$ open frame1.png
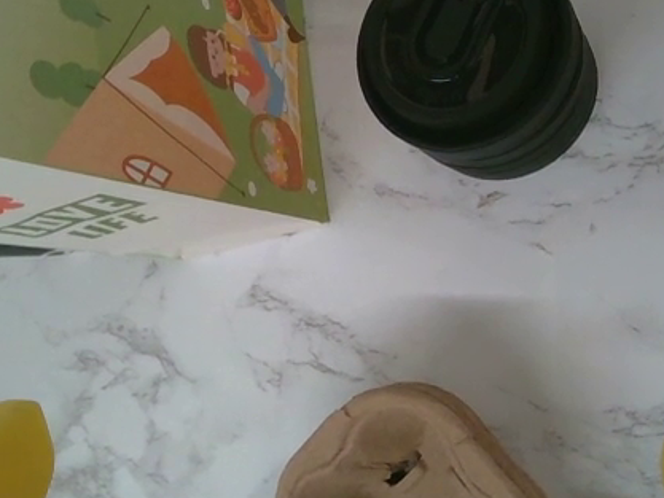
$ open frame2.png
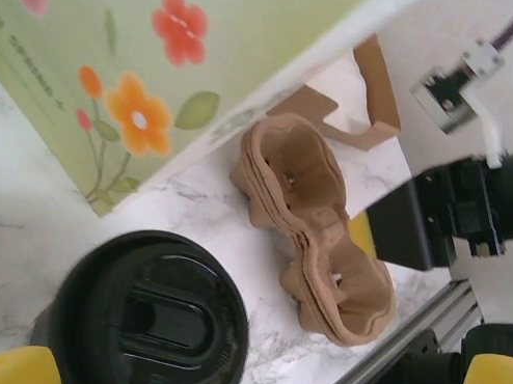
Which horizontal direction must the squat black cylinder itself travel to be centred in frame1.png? Left
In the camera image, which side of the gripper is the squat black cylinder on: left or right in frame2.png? Left
